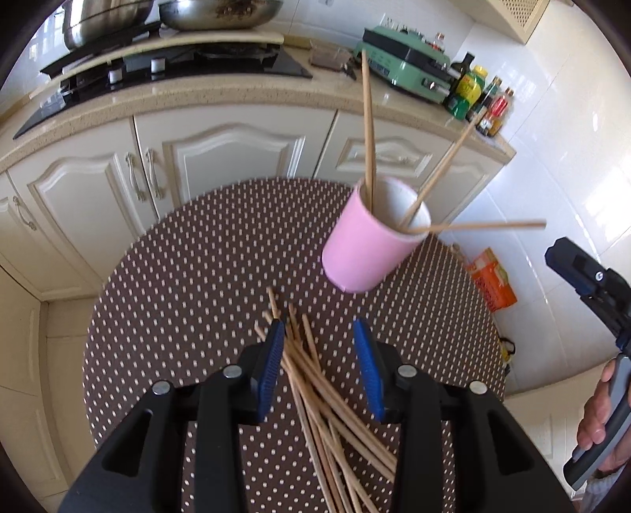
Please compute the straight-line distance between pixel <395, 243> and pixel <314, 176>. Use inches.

Around 17.7 inches

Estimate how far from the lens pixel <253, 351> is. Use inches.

Around 3.6 inches

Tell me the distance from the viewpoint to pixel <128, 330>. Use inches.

Around 7.3 inches

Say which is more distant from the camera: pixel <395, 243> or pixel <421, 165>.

Pixel <421, 165>

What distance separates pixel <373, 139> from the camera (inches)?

Around 7.8 inches

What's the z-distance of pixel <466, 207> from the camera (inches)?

Around 38.8 inches

